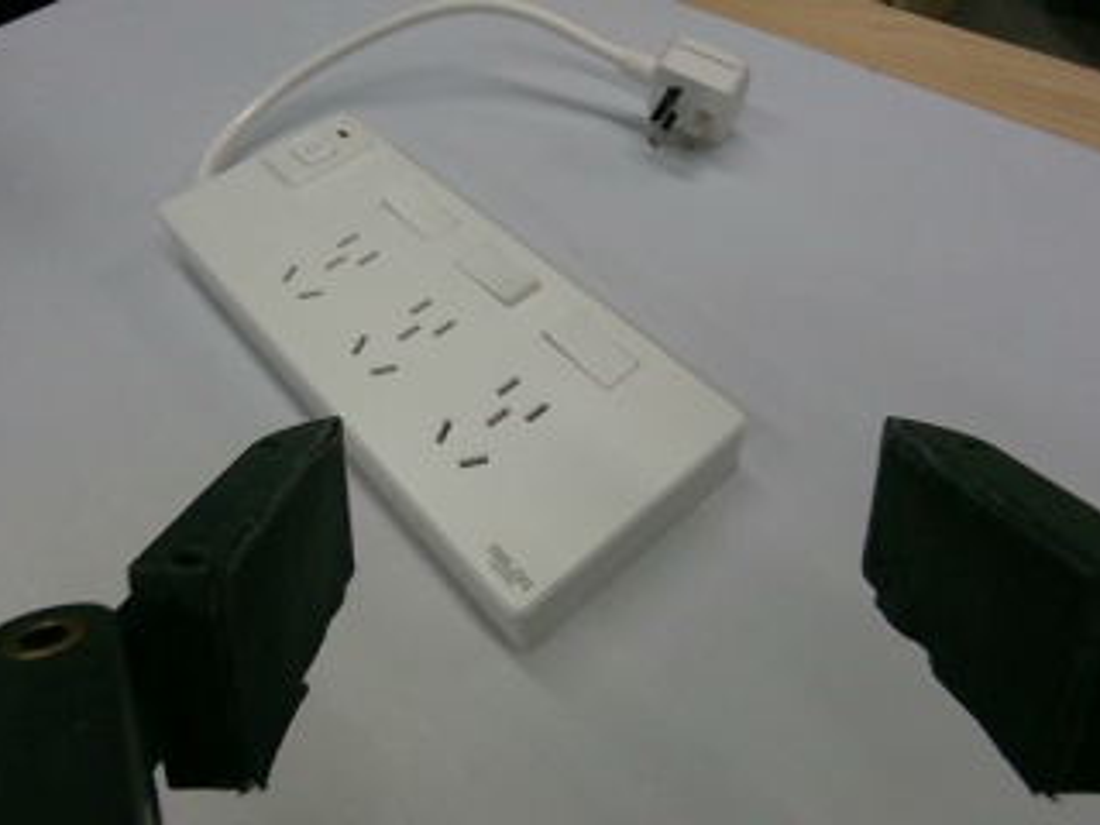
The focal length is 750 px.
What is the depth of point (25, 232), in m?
0.315
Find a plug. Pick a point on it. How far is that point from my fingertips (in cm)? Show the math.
Where the fingertips would meet: pixel (601, 455), depth ≈ 11.2 cm
Plug: pixel (702, 77), depth ≈ 28.7 cm
Forward = object depth - fingertip depth = 28.7 - 11.2 = 17.5 cm
Right of the fingertips ≈ 5.3 cm
Down from the fingertips ≈ -13.6 cm
Total distance = sqrt(forward^2 + right^2 + down^2) = sqrt(17.5^2 + 5.3^2 + (-13.6)^2) = 22.8 cm
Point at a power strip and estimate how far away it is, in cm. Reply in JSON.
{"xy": [541, 438], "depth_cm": 20.7}
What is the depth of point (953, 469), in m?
0.082
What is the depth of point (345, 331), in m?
0.235
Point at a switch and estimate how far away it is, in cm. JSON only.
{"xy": [596, 352], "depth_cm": 22.2}
